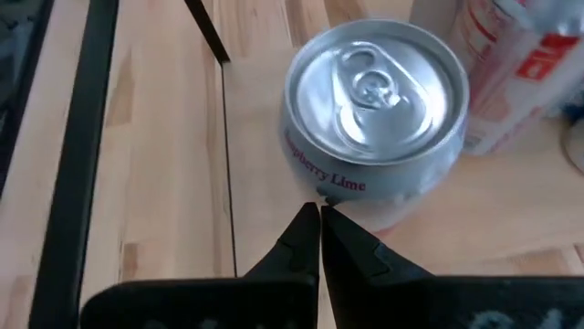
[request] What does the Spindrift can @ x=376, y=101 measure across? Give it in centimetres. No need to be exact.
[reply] 7
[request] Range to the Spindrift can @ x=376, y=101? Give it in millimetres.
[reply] 96
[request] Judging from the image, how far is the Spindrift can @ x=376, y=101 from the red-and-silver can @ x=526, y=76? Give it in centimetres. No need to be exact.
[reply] 8
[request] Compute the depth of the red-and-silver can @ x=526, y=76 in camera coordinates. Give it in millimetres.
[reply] 125
